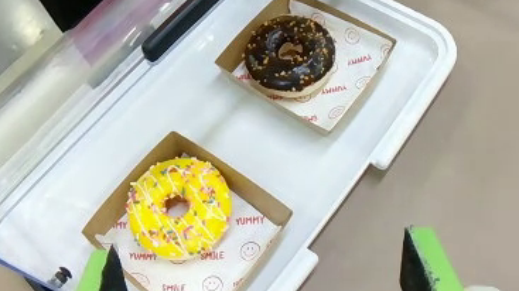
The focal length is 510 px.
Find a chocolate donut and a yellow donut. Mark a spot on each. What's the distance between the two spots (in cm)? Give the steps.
Chocolate donut: at (292, 51), depth ≈ 52.4 cm
Yellow donut: at (181, 238), depth ≈ 42.4 cm
Gap across the image ≈ 19.5 cm
Depth gap = 52.4 - 42.4 = 10.0 cm
Total distance = √(gap across the image² + depth gap²) = √(19.5² + 10.0²) = 21.9 cm
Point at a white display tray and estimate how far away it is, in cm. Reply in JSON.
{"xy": [181, 93], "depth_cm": 52.9}
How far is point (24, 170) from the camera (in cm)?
31.8
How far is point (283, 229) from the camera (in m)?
0.435
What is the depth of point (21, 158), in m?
0.315
